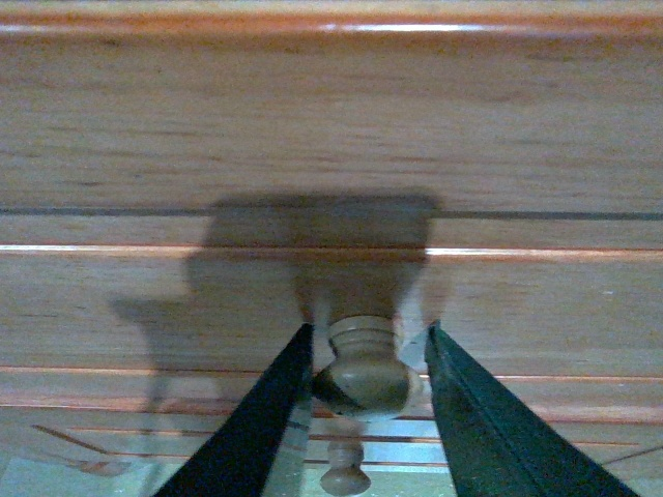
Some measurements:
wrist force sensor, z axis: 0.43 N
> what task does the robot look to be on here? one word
Opening
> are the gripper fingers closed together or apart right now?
They're apart, with a gap between them.
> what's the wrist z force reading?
0.43 N
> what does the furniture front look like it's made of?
varnished wood
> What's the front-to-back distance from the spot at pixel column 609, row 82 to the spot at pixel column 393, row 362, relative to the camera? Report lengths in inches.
1.5 inches
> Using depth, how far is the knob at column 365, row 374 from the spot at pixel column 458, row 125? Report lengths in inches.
2.1 inches
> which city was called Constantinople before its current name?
Istanbul
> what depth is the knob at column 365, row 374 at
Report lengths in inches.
3.4 inches
